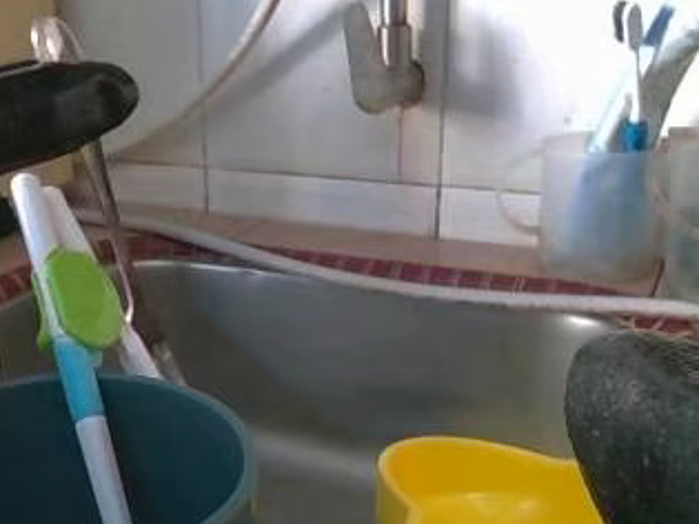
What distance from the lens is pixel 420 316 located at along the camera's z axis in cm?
57.8

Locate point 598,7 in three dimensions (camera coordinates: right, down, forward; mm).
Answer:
(148, -154, 580)

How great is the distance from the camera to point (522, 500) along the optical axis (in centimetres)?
23.8

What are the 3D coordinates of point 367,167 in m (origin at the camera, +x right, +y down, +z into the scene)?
(0.011, -0.068, 0.666)

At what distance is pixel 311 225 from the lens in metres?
0.69

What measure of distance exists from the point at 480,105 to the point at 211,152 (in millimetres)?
213

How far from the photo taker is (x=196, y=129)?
0.71 m

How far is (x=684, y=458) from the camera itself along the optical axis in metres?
0.08

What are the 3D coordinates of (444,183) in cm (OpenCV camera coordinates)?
(6.4, -5.4, 64.8)

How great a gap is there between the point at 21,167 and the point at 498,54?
40.7 cm

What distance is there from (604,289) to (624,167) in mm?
71

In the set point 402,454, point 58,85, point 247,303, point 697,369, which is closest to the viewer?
point 697,369

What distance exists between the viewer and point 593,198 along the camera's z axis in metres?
0.55

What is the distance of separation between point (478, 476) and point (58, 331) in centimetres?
11.6

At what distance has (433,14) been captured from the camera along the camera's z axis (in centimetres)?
61.6

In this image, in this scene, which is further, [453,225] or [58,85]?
[453,225]

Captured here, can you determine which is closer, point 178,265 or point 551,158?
point 551,158

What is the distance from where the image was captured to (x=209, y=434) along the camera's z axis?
198 millimetres

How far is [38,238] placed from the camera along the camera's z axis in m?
0.21

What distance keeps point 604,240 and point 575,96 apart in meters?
0.10

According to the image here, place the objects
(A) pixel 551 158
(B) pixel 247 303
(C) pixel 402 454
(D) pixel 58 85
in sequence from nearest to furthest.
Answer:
(C) pixel 402 454
(D) pixel 58 85
(A) pixel 551 158
(B) pixel 247 303
